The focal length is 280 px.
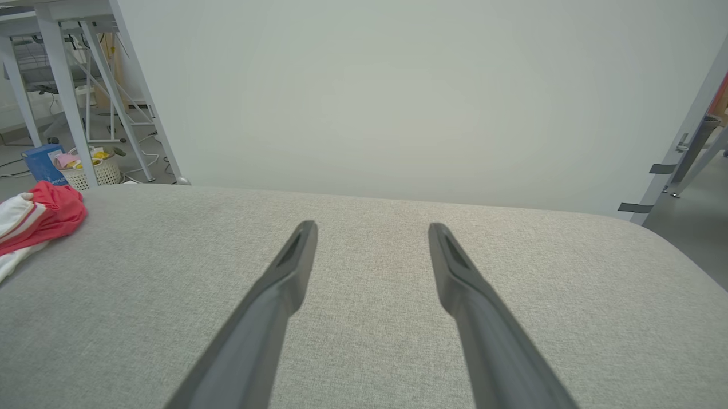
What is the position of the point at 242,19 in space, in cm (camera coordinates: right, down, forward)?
(-24.8, -37.8, 55.8)

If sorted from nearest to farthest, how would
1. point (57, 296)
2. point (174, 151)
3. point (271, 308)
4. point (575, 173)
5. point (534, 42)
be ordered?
point (271, 308) < point (57, 296) < point (534, 42) < point (575, 173) < point (174, 151)

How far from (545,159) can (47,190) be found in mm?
850

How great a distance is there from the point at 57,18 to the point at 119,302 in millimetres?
1048

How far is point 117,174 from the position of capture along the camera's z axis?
1.375 metres

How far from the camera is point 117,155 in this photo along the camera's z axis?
1382mm

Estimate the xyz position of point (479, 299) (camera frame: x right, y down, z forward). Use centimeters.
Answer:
(3.0, 2.5, 7.3)

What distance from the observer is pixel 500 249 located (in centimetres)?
35.3

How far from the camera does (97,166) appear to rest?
4.062 ft

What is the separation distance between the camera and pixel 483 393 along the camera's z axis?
61 mm

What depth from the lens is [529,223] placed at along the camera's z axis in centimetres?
41.1

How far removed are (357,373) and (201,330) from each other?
0.151 m

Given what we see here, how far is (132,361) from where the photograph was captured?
0.232 meters

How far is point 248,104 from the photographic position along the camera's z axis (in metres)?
0.658

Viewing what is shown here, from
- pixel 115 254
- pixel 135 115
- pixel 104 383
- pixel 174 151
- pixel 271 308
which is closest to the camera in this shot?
pixel 271 308

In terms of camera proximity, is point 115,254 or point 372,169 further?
point 372,169

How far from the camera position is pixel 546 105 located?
52.3 centimetres

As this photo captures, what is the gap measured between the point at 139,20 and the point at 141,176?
1.099m

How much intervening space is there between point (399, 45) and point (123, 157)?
163.3 cm

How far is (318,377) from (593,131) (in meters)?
0.630

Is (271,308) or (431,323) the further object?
(431,323)

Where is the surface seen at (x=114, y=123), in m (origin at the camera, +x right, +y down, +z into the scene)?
(-1.966, -0.641, 2.131)

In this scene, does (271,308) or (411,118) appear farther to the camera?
(411,118)
